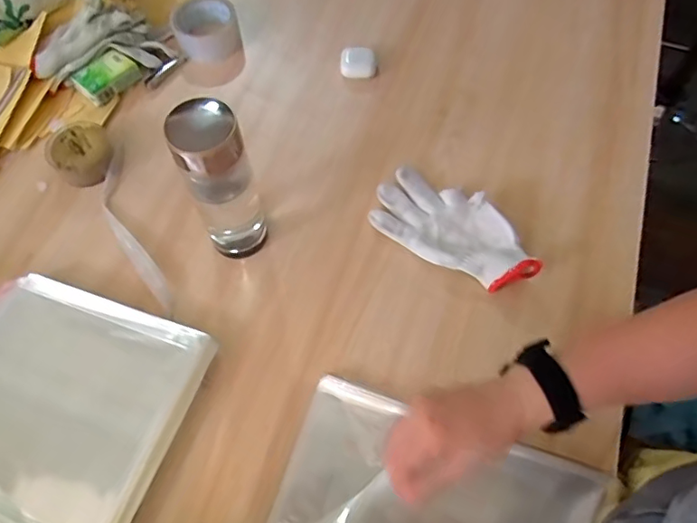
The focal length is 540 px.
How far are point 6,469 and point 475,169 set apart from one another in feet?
1.999

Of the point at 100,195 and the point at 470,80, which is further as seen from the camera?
the point at 470,80

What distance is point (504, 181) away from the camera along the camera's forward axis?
2.226 feet

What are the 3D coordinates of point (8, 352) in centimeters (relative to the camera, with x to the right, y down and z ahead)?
(-35.5, 9.5, 55.5)

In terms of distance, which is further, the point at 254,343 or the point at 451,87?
the point at 451,87

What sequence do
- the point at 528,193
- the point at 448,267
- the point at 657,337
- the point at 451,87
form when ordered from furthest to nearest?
the point at 451,87
the point at 528,193
the point at 448,267
the point at 657,337

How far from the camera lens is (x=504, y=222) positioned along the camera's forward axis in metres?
0.594

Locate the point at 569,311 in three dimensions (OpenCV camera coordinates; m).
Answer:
(0.232, 0.053, 0.572)

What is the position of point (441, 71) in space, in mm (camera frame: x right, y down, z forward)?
(130, -265, 758)

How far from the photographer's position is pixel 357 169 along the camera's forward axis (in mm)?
688

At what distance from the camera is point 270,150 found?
0.697m

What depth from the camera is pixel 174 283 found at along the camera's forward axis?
1.965ft

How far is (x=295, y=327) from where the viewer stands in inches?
22.57

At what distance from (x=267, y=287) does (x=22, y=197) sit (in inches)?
13.38

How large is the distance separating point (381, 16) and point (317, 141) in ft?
0.874

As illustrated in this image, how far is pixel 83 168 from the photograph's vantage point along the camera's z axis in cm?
64.8

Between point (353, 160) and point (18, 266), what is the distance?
1.365 feet

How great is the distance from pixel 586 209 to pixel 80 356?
0.593 meters

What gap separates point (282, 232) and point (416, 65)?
32.1 cm

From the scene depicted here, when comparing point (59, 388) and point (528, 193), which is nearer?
point (59, 388)

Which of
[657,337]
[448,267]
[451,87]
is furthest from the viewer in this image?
[451,87]

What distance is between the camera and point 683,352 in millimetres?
388

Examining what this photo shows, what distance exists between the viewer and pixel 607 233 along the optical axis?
0.635 meters
